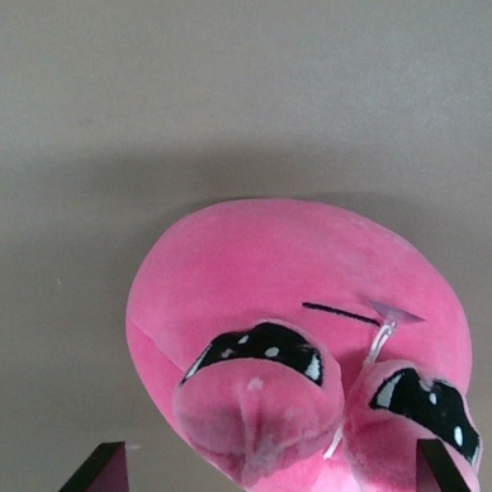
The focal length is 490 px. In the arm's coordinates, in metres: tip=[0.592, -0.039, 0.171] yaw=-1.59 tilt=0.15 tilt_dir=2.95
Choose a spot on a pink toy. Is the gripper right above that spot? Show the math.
Pink toy: pixel (255, 325)
Where the gripper would land: (274, 437)
Gap right in the picture: about -0.010 m
Gap up in the picture: about 0.023 m
Picture right, in the arm's axes = (cos(yaw), sin(yaw)) = (cos(-1.59), sin(-1.59)) = (-0.019, -1.000)
Picture up, in the arm's axes = (-sin(yaw), cos(yaw)) = (1.000, -0.019)
Move = gap right * picture right + gap up * picture up = -0.010 * (-0.019, -1.000) + 0.023 * (1.000, -0.019) = (0.023, 0.010) m
New position = tip + move = (0.592, -0.039) + (0.023, 0.010) = (0.615, -0.029) m
Length of the move = sqrt(0.023^2 + 0.010^2) = 0.025 m
Lined up (within 0.02 m)? 0.025 >= 0.02, so no
